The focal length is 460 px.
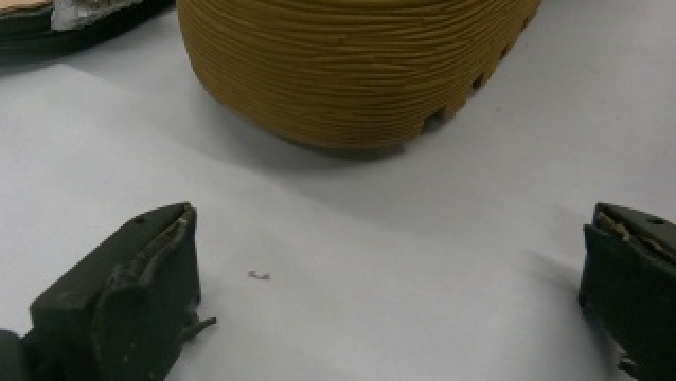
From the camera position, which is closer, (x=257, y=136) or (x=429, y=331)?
(x=429, y=331)

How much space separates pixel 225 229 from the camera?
0.372 feet

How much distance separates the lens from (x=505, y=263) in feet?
0.35

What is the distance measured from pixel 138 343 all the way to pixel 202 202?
5.4 cm

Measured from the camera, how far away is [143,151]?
12.8cm

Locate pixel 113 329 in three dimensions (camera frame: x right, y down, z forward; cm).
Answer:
(-3.0, 1.9, 6.1)

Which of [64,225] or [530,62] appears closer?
[64,225]

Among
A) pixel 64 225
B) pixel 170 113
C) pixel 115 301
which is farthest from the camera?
pixel 170 113

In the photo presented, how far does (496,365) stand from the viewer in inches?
3.68

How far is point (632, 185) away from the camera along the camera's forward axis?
0.12 metres

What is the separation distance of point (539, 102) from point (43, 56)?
0.16m

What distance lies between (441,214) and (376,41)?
4.6 centimetres

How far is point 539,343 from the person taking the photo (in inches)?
3.77

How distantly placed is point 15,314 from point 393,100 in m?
0.10

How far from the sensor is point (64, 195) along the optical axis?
0.12 meters

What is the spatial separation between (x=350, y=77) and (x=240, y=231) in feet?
0.15

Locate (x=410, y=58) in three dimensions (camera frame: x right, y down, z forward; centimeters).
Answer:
(1.5, -2.8, 9.7)

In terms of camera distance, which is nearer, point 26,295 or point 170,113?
point 26,295

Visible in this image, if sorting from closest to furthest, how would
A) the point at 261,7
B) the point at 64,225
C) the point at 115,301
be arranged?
the point at 115,301
the point at 261,7
the point at 64,225

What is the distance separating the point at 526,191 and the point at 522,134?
0.066 feet

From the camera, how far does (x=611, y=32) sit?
0.15 m

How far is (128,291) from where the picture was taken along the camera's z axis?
6.4 cm

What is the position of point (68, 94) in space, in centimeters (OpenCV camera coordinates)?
(-8.2, -2.9, 14.2)
